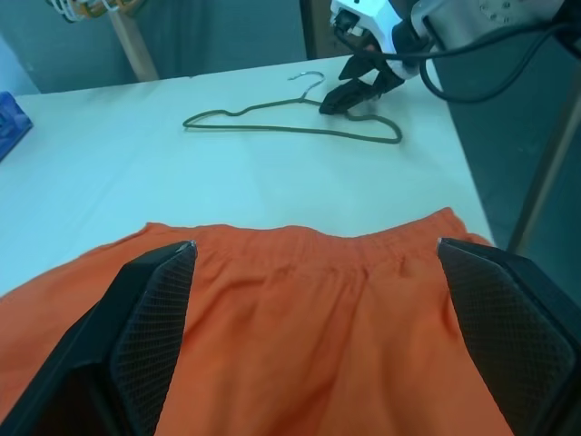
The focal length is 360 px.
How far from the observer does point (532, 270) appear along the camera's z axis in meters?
0.072

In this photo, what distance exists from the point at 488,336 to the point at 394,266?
169 millimetres

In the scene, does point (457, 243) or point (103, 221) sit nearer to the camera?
point (457, 243)

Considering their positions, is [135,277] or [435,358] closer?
[135,277]

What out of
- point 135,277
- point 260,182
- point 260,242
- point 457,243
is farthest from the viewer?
point 260,182

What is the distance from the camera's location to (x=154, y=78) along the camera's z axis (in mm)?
702

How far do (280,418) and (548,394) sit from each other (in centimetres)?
15.7

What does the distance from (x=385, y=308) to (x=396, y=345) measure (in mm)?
25

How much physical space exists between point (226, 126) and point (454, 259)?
41.4 centimetres

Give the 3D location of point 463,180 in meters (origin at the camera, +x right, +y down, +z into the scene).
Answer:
(0.155, -0.035, 0.320)

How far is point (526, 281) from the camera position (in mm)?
70

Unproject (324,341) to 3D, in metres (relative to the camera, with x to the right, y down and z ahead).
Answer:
(0.020, 0.074, 0.215)

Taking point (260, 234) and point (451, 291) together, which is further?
point (260, 234)

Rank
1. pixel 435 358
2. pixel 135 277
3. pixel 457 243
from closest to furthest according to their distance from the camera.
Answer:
pixel 135 277 → pixel 457 243 → pixel 435 358

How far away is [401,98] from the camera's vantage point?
438 millimetres

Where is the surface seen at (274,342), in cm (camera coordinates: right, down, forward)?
(-1.0, 7.6, 21.8)

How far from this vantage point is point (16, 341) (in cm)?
25.4

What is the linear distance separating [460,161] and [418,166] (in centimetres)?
4.0

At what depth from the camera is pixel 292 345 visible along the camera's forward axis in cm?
21.5

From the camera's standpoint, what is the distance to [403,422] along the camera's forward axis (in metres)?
0.174

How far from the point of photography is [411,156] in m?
0.356

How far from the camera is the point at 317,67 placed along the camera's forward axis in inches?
21.69

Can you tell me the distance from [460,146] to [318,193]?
0.151 metres
